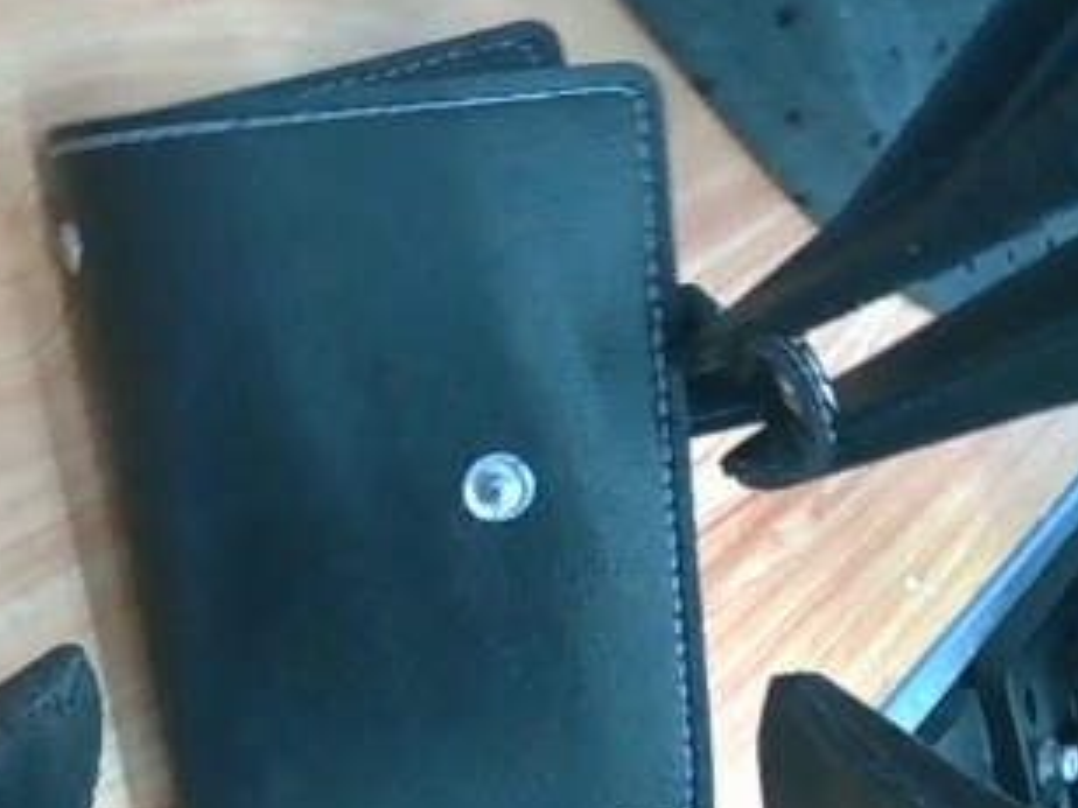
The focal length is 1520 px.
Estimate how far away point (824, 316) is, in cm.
17.3
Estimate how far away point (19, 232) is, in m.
0.20
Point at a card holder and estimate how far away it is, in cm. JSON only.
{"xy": [372, 232], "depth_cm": 18.8}
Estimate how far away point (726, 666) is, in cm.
31.3
